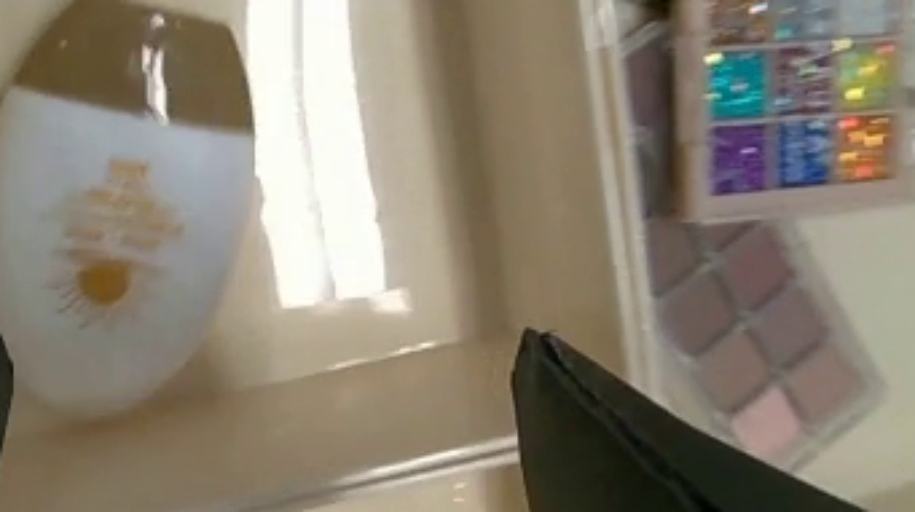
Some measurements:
Would the multicoloured palette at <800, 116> be cut away before the middle if you cropped the photo bit by bit from its left side?

no

Suppose the picture is shown in a mirror. Does the multicoloured palette then appear on the right?

no

Suppose the planner mirrors the frame horizontally. Which side, left or right, holds the white egg-shaped bottle at <122, 148>?

right

